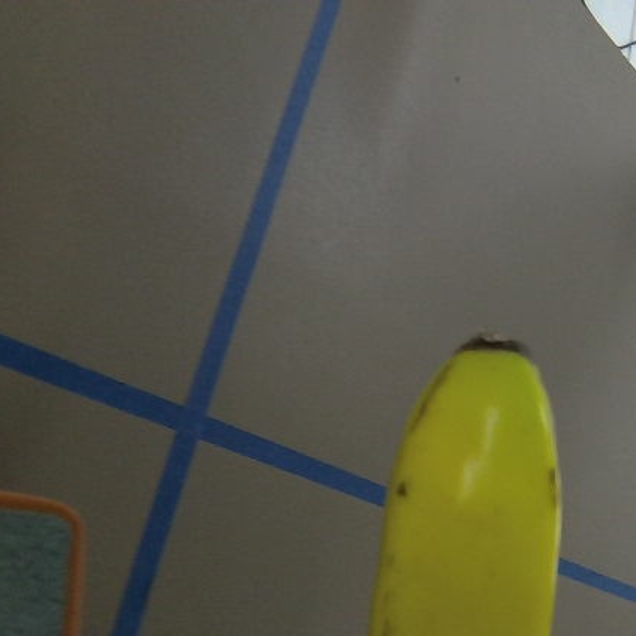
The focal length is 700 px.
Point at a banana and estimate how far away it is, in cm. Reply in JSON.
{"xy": [462, 606], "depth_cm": 12.1}
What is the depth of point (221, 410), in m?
0.29
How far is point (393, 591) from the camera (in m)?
0.13
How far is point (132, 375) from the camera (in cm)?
26.7
